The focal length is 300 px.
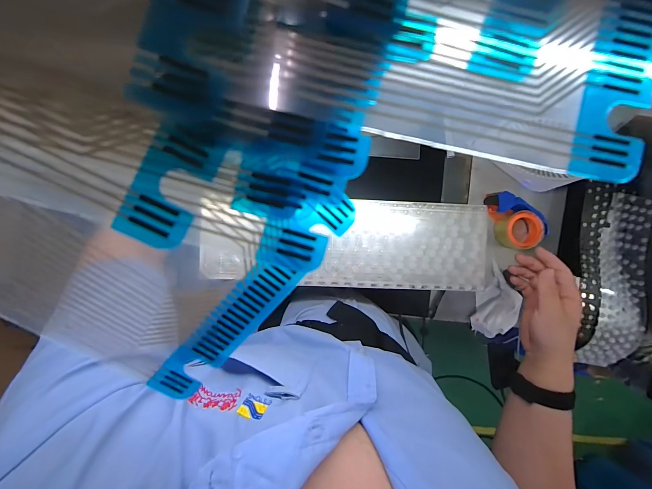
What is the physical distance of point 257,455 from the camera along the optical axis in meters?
0.178

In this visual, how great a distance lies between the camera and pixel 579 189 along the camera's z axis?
692 mm

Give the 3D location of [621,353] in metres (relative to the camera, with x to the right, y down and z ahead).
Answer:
(0.677, 0.251, 0.691)

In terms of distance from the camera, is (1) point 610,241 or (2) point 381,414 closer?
(2) point 381,414

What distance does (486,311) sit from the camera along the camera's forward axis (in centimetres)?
69.2

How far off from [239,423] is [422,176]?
63.0 centimetres

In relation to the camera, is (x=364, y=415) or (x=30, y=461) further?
(x=364, y=415)

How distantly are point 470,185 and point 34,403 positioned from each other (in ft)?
2.546

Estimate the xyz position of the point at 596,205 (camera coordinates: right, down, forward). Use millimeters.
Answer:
(611, -90, 682)

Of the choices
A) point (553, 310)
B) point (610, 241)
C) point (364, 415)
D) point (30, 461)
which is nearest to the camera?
point (30, 461)

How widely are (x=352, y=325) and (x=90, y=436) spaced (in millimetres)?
321

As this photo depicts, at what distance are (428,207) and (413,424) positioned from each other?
29.3 cm

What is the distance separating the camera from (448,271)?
454mm

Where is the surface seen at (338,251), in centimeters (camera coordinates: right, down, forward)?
(1.7, 1.0, 43.6)

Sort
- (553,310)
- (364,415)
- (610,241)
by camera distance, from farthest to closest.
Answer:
(610,241) → (553,310) → (364,415)

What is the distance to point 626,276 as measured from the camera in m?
0.682

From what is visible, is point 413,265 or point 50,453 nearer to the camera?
point 50,453

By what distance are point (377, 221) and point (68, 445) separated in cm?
38.6

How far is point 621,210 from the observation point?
0.691 m

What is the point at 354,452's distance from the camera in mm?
232

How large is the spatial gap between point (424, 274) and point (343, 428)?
0.276 metres

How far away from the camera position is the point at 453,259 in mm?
454

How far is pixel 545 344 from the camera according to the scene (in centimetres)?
40.1
